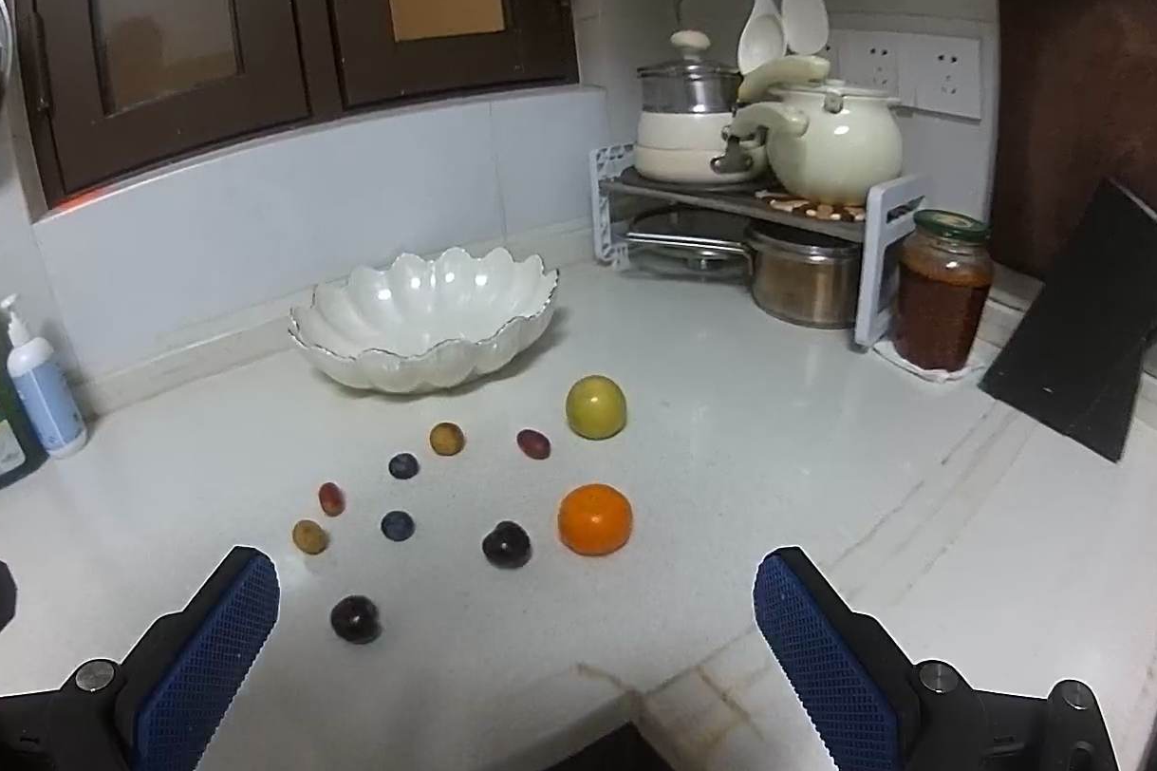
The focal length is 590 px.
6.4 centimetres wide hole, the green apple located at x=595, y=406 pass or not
yes
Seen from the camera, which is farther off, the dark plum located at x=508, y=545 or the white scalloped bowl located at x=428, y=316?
white scalloped bowl
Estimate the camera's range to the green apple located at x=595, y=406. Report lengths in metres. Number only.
0.441
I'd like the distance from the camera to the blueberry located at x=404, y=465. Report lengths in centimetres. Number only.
43.5
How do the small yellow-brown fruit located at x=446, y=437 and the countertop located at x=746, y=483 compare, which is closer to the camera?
countertop
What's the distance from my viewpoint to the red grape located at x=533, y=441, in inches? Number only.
17.4
